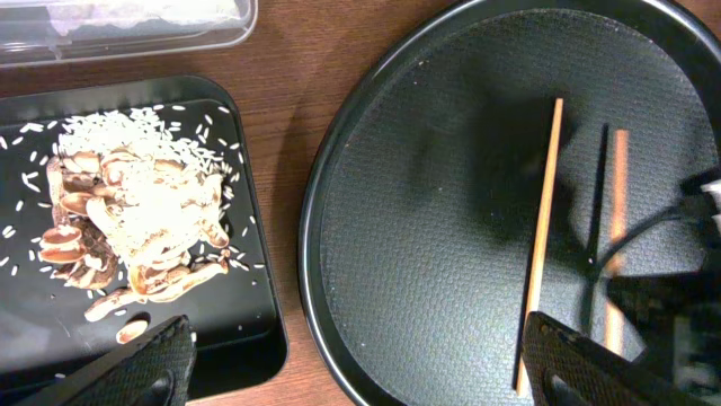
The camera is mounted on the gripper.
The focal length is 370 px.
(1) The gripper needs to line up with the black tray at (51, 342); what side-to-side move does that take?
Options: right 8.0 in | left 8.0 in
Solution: left 8.0 in
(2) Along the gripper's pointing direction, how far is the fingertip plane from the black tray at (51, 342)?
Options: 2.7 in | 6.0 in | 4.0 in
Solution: 4.0 in
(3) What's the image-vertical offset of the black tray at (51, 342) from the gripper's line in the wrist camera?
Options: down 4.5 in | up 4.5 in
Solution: down 4.5 in
